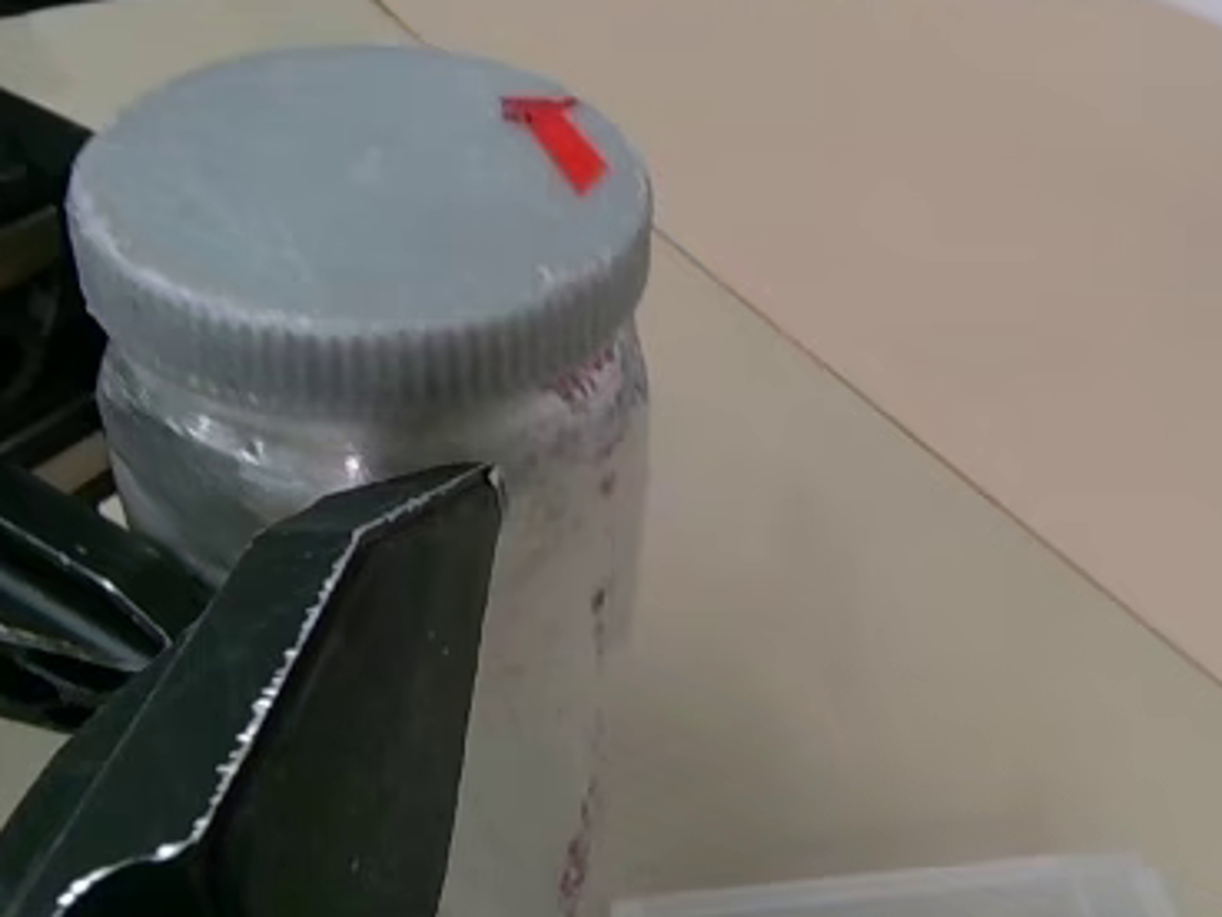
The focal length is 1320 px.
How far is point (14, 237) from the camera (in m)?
0.136
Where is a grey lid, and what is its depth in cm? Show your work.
Location: (310, 230)
Endpoints: (74, 229), (649, 229)
Size in pixels = 649 - 74 = 575 px
True size ≈ 4.8 cm
Distance = focal length * true size / size in pixels = 1320 * 4.8 / 575 = 11.0 cm
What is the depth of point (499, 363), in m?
0.109
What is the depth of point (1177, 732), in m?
0.308
